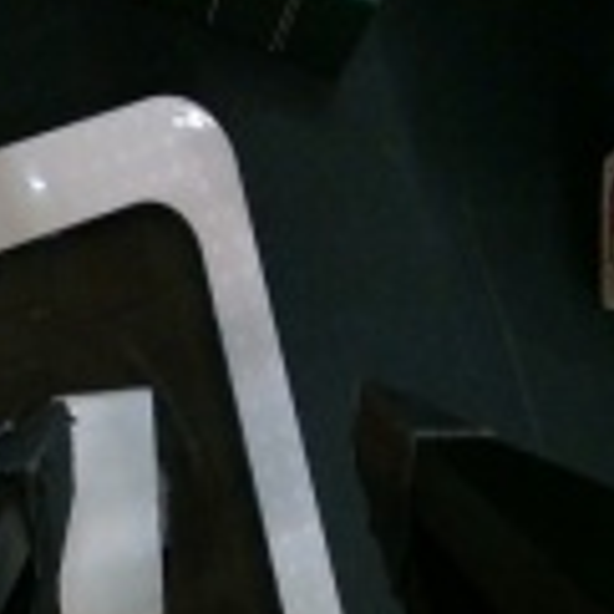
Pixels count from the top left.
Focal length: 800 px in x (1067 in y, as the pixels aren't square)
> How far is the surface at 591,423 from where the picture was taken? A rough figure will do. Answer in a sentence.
In camera coordinates, the surface at 591,423 has a depth of 25 cm.
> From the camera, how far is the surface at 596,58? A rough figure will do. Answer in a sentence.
From the viewpoint of this photo, the surface at 596,58 is 28 cm away.
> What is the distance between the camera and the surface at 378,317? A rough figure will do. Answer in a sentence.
Relative to the camera, the surface at 378,317 sits at a depth of 25 cm.
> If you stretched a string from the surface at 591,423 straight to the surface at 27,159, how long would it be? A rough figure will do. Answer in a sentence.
Measured point to point, the surface at 591,423 and the surface at 27,159 are 17 cm apart.
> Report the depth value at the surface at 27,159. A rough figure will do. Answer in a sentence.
The surface at 27,159 lies at roughly 20 cm from the camera.
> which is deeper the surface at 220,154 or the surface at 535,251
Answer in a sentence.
Given the surface at 220,154 and the surface at 535,251, the farther one from the lens is the surface at 535,251.
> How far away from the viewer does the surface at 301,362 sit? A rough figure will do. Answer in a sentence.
The distance from the camera to the surface at 301,362 is 24 cm.
